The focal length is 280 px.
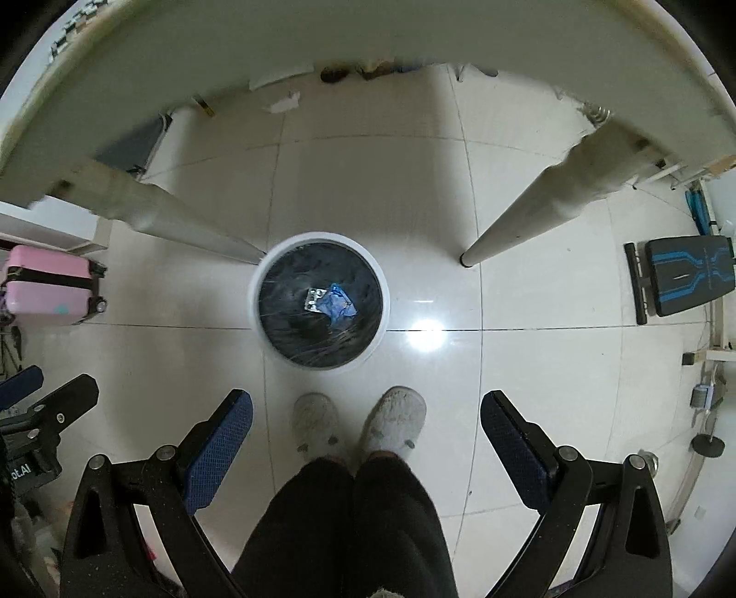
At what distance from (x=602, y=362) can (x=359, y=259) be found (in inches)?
33.86

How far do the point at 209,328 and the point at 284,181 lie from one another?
483mm

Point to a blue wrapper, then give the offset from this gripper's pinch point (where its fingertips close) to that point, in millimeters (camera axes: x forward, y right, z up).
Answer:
(338, 303), offset (511, -61, 58)

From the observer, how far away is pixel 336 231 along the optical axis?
0.733 metres

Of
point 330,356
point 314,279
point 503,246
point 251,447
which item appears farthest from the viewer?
point 251,447

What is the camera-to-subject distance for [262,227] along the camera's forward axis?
0.747m

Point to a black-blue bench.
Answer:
(685,275)

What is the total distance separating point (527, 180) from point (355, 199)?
54.4cm

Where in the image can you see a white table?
[368,32]

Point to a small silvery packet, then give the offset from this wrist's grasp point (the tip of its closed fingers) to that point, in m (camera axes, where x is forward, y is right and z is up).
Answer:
[315,298], offset (0.534, -0.117, 0.071)

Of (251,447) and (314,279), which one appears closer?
(314,279)

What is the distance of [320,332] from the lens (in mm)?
668

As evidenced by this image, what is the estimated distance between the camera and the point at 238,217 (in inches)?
29.66

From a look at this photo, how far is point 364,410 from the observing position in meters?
0.715

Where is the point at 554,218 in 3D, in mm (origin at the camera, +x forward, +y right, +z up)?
(294, 248, 123)

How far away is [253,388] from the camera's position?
728 millimetres

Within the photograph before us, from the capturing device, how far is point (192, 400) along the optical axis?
73.5cm

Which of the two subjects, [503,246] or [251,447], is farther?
[251,447]

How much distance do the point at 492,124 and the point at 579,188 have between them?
72.0 centimetres

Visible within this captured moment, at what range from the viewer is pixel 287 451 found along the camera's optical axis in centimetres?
72.0

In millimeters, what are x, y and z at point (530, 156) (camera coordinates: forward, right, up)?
(707, 541, 514)
